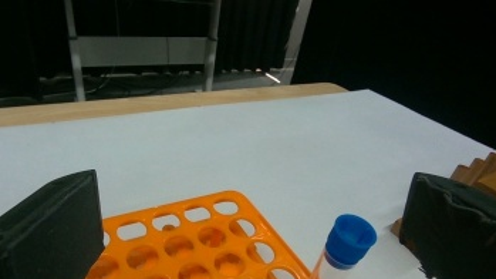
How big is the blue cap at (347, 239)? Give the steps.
Actual size ≈ 2.0 cm
Opposite edges: (333, 258), (364, 220)
Apparent size = √((364 − 333)² + (258 − 220)²) = 49 px
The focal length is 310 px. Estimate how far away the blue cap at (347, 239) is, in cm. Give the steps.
Distance from the camera = focal length × actual size / apparent size = 310 × 2.0 / 49 = 12.7 cm
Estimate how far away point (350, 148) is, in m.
0.427
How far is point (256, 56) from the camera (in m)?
2.518
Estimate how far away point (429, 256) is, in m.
0.076
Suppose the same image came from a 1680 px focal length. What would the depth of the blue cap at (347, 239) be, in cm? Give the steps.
Distance from the camera = focal length × actual size / apparent size = 1680 × 2.0 / 49 = 68.6 cm
